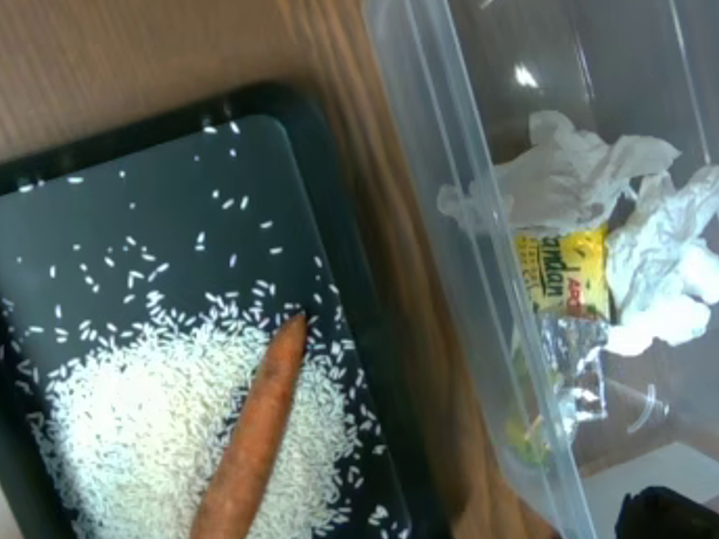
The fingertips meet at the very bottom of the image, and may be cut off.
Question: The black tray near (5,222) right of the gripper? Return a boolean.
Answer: false

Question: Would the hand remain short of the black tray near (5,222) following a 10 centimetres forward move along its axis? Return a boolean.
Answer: true

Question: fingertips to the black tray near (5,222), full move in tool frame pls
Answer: left 13.6 centimetres / down 4.0 centimetres / forward 22.7 centimetres

